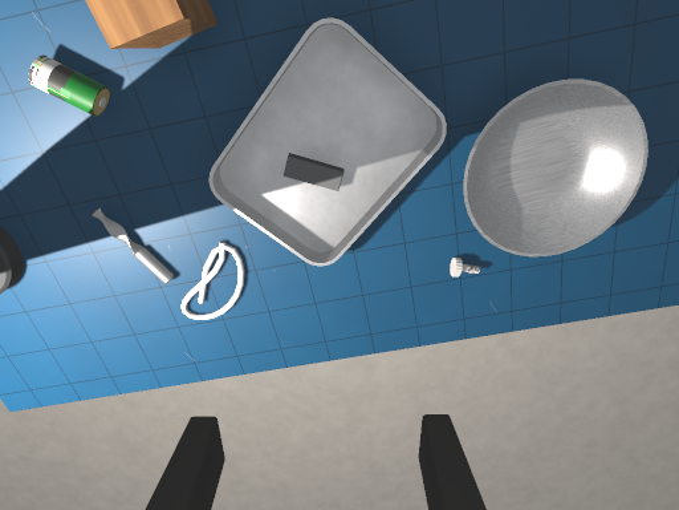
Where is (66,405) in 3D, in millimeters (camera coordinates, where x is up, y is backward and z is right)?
(-540, -1531, -977)

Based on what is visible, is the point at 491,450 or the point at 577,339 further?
the point at 491,450

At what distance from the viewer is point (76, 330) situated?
46.8cm

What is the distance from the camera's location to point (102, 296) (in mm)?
449

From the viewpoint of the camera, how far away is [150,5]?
26.1 cm

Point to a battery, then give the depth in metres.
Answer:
(69, 85), 0.335 metres

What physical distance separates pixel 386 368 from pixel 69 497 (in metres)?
1.436

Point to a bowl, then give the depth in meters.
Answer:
[556, 168], 0.385 meters

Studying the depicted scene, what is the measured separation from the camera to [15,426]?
157.8cm

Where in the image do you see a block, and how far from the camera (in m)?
(313, 171), 0.374 m

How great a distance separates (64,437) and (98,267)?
156.0cm

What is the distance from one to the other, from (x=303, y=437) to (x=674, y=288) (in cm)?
141.3

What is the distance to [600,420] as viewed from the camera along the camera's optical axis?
1.565m

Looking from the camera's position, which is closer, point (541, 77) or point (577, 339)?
point (541, 77)

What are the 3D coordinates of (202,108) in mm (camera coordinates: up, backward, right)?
(126, -366, -118)

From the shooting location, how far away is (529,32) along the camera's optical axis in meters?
0.341

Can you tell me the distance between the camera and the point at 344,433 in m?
1.594

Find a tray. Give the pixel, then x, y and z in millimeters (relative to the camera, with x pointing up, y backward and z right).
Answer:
[332, 128], at (110, -371, -6)

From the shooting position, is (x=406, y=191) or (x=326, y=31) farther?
(x=406, y=191)

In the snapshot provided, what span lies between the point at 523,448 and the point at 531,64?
1649 mm

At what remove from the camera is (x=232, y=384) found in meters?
1.488

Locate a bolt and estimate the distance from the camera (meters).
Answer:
(459, 267), 0.414 meters
